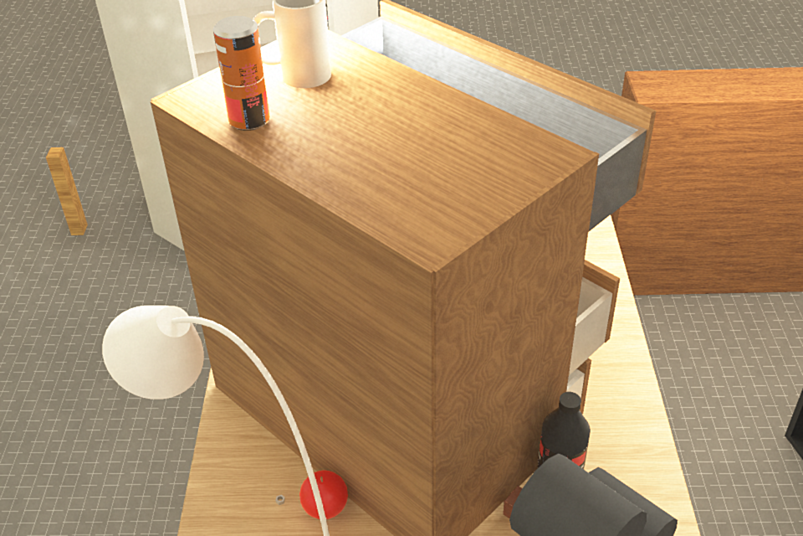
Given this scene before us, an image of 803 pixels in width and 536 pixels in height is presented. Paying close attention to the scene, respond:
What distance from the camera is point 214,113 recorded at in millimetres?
1220

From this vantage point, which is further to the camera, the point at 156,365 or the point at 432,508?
the point at 432,508

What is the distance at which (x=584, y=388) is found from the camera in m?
1.491

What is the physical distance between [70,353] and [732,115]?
1839 millimetres

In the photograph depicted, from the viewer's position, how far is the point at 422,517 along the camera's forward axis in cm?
128.6

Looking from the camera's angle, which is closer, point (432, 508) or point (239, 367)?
point (432, 508)

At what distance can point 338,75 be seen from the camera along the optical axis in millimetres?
1285

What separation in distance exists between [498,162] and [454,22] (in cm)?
301.3

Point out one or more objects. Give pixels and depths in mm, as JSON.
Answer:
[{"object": "can", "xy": [242, 72], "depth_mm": 1129}]

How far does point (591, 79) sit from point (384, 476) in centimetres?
262.5

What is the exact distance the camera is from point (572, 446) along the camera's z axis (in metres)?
1.327

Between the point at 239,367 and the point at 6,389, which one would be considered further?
the point at 6,389

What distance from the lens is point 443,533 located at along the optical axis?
1.312 meters

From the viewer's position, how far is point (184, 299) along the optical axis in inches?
107.39

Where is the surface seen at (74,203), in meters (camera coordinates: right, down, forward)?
(-1.002, -0.198, 2.879)

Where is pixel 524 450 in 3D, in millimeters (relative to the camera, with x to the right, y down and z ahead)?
(182, 271, 1394)

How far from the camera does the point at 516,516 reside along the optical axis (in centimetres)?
108.2

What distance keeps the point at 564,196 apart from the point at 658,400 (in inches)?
23.58
